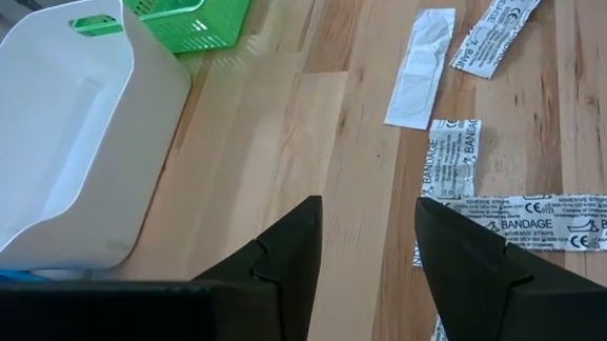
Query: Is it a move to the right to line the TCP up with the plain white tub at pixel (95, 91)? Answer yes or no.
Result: no
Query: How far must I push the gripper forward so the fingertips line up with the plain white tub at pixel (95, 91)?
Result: around 24.7 centimeters
